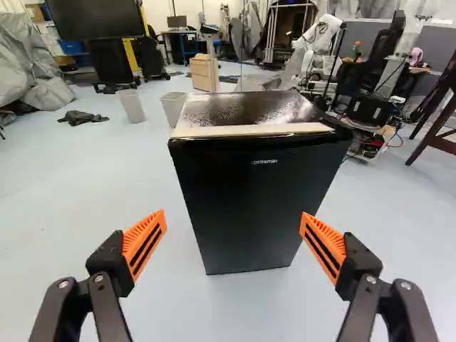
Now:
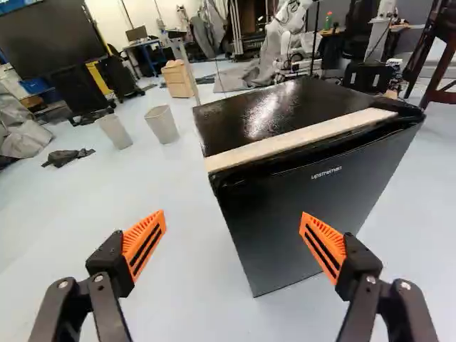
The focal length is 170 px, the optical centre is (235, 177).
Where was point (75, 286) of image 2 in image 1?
on the gripper
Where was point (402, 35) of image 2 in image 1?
[421, 79]
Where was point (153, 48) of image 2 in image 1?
[189, 39]
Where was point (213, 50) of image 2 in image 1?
[245, 54]
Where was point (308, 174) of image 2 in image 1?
[249, 159]
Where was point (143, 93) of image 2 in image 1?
[168, 78]
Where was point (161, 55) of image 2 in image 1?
[194, 47]
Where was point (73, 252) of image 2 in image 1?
[64, 200]
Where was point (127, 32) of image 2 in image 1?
[168, 18]
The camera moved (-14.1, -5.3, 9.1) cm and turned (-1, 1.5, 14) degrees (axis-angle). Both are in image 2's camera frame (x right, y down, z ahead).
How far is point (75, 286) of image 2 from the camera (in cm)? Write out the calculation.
In image 1: it moves with the camera, so can't triangulate
Depth ≈ 10.0 cm
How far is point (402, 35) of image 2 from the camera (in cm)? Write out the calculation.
In image 1: (421, 79)
Lens distortion: too large to triangulate
Depth ≈ 203.4 cm
